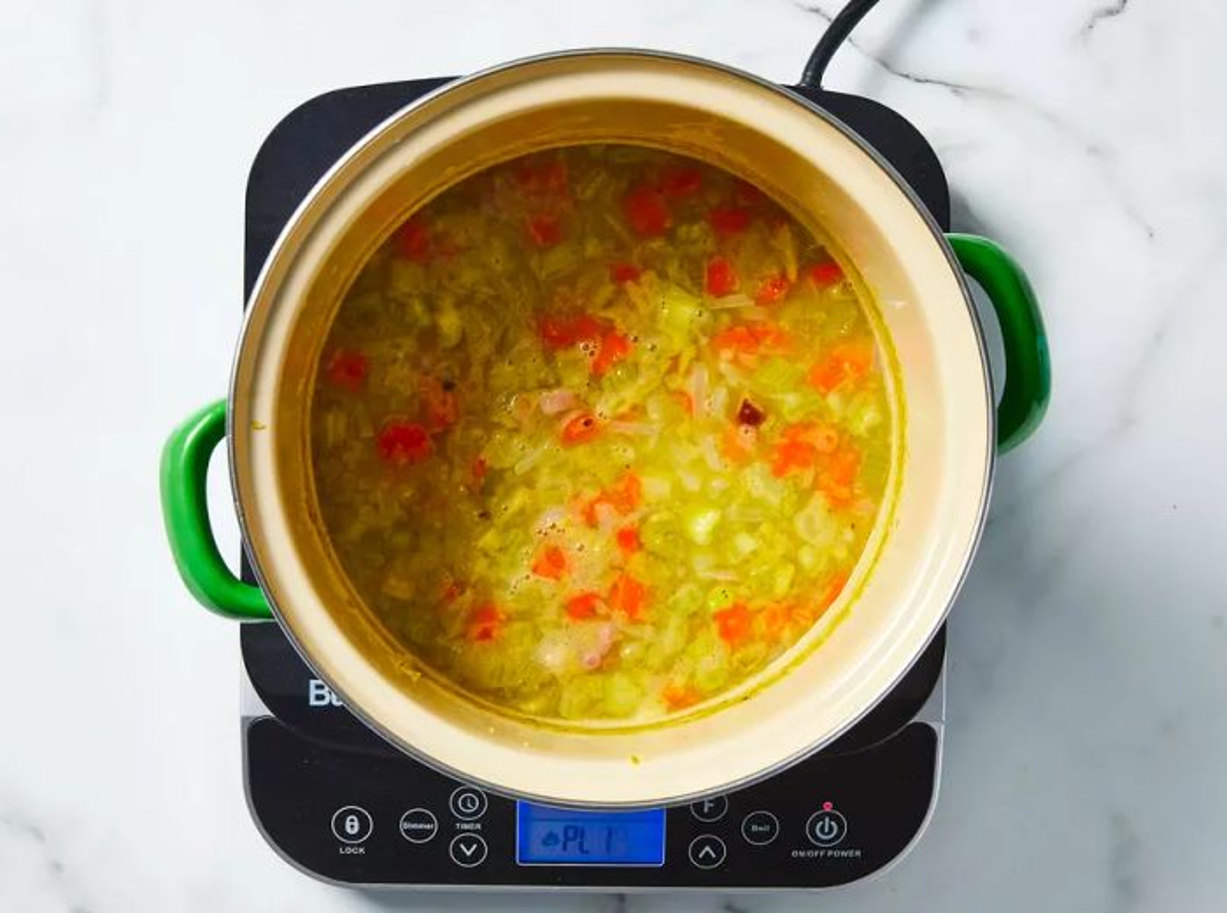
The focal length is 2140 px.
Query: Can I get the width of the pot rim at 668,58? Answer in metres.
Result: around 0.260 metres
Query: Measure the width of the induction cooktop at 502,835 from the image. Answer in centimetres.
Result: around 33.3 centimetres
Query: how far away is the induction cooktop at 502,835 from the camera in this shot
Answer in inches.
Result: around 33.9 inches
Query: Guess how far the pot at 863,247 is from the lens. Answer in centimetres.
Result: around 76.5 centimetres
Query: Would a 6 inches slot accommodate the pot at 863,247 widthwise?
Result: no
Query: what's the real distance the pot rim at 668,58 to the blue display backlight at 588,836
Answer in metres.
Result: around 0.324 metres
